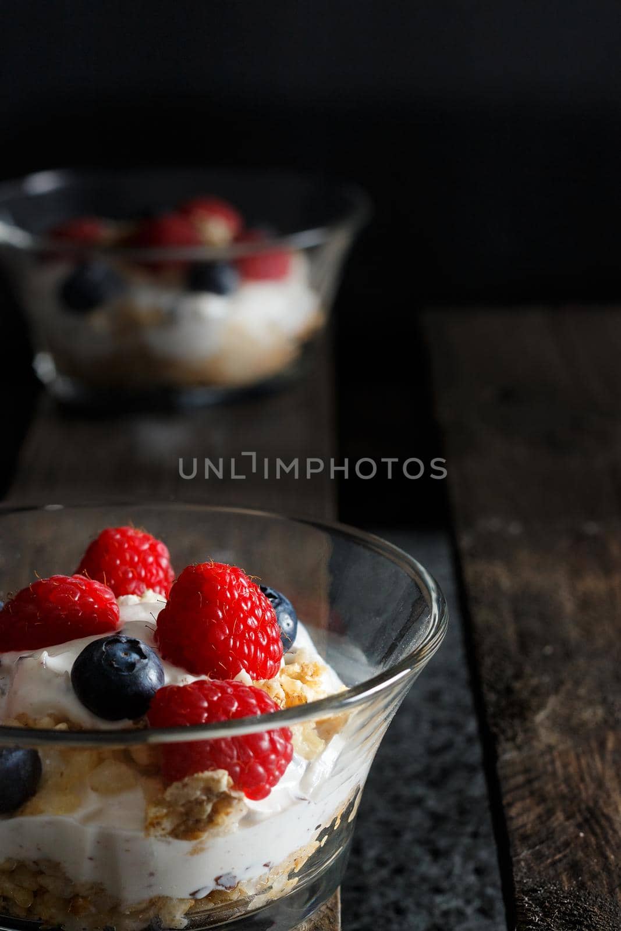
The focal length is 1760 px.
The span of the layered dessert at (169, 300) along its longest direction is eight centimetres.
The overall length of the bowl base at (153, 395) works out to seven centimetres.
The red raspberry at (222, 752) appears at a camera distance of twenty-eight centimetres.
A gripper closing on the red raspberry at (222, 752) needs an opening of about two centimetres.
